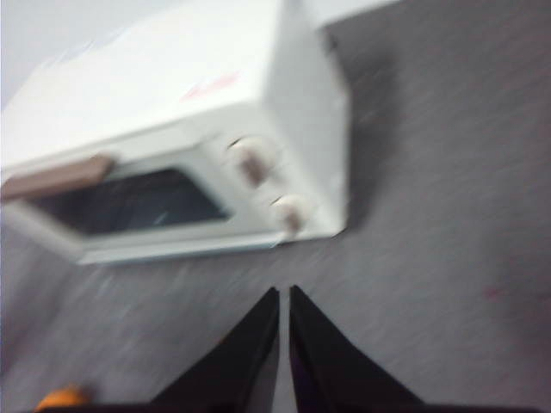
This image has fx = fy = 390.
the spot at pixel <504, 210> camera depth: 346 mm
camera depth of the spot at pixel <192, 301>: 438 mm
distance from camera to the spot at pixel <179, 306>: 442 mm
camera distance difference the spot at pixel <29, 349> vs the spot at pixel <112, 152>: 196 mm
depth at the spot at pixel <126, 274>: 510 mm
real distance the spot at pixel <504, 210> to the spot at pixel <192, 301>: 330 mm
